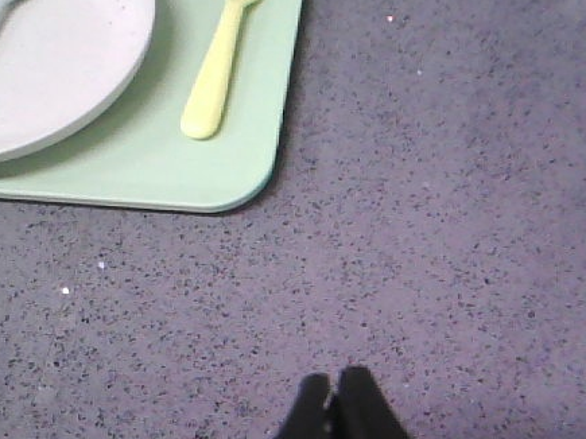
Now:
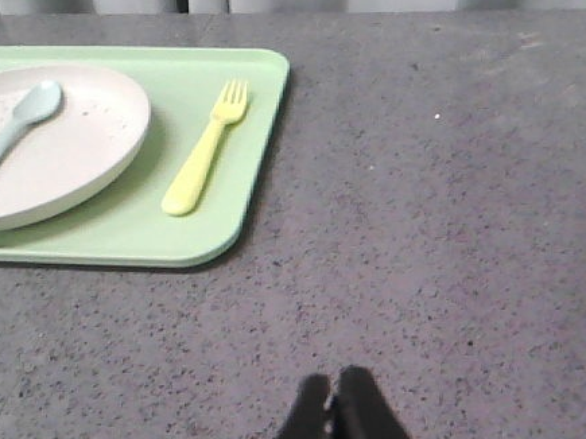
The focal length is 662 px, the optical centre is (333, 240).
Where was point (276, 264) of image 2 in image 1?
[316, 207]
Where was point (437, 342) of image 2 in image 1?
[495, 312]
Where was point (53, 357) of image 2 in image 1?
[84, 319]
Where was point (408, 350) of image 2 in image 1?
[464, 321]
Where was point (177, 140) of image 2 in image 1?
[188, 26]
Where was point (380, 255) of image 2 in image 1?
[431, 197]
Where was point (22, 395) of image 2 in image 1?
[57, 364]
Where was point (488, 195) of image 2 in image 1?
[554, 116]
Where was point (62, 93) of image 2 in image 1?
out of view
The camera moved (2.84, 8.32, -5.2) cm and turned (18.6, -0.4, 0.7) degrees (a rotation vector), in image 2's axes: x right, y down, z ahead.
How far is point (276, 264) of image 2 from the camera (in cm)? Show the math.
Match in image 1: (316, 207)
Lens distortion: small
Corrected for the turn = (316, 207) rotated by (-18.6, 0.4, -0.7) degrees = (321, 427)
Shift in y = 427 - 264 = 163 px
Pixels from centre = 427 - 240 = 187 px
Depth = (focal length * move down - pixels from centre * move ahead) / shift = (662 * 8.32 - 187 * (-5.2)) / 163 = (5507.84 - (-972.4)) / 163 = 6480.24 / 163 = 39.8 cm
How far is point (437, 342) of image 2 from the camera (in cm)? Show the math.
Match in image 1: (495, 312)
Lens distortion: small
Corrected for the turn = (495, 312) rotated by (-18.6, 0.4, -0.7) degrees = (518, 544)
Shift in y = 544 - 342 = 202 px
Pixels from centre = 544 - 240 = 304 px
Depth = (focal length * move down - pixels from centre * move ahead) / shift = (662 * 8.32 - 304 * (-5.2)) / 202 = (5507.84 - (-1580.8)) / 202 = 7088.64 / 202 = 35.1 cm
